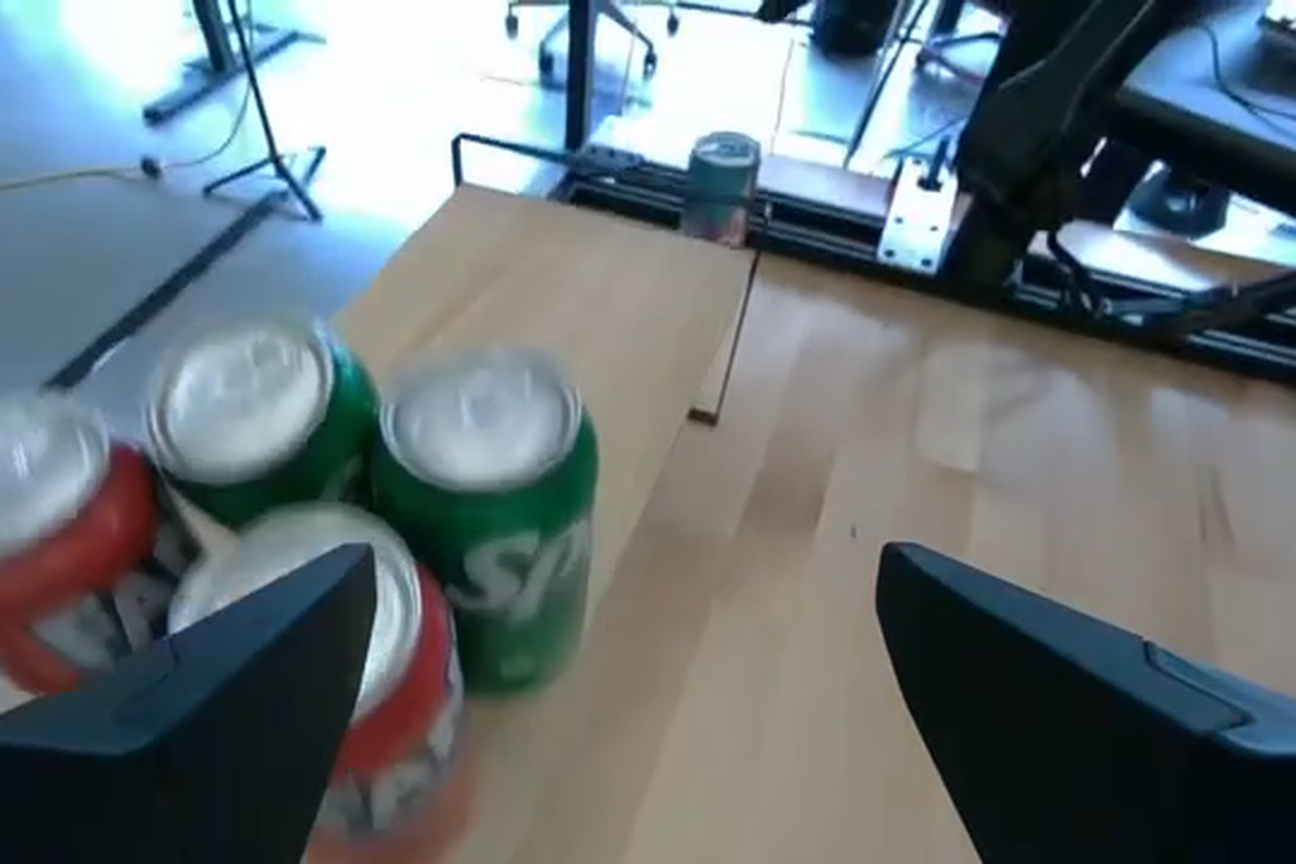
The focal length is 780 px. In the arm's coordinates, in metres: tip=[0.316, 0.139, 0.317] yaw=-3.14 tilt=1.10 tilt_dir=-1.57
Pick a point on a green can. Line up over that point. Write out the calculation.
Green can: pixel (481, 469)
Where the gripper would land: below the image
Gap right in the image ~ -0.026 m
Gap up in the image ~ 0.070 m
Image right, in the arm's axes = (cos(yaw), sin(yaw)) = (cos(-3.14), sin(-3.14)) = (-1.000, -0.002)
Image up, in the arm's axes = (-sin(yaw), cos(yaw)) = (0.002, -1.000)
Move = gap right * image right + gap up * image up = -0.026 * (-1.000, -0.002) + 0.070 * (0.002, -1.000) = (0.026, -0.070) m
Goal = tip + move = (0.316, 0.139) + (0.026, -0.070) = (0.342, 0.069) m
Distance to move = sqrt(0.026**2 + (-0.070)**2) = 0.075 m
Lined up to begin with (within 0.02 m)? 0.075 >= 0.02, so no
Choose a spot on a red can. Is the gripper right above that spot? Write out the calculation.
Red can: pixel (39, 541)
Where the gripper would land: below the image
Gap right in the image ~ -0.135 m
Gap up in the image ~ 0.050 m
Image right, in the arm's axes = (cos(yaw), sin(yaw)) = (cos(-3.14), sin(-3.14)) = (-1.000, -0.002)
Image up, in the arm's axes = (-sin(yaw), cos(yaw)) = (0.002, -1.000)
Move = gap right * image right + gap up * image up = -0.135 * (-1.000, -0.002) + 0.050 * (0.002, -1.000) = (0.135, -0.050) m
Goal = tip + move = (0.316, 0.139) + (0.135, -0.050) = (0.451, 0.089) m
Distance to move = sqrt(0.135**2 + (-0.050)**2) = 0.144 m
Lined up (within 0.02 m)? 0.144 >= 0.02, so no
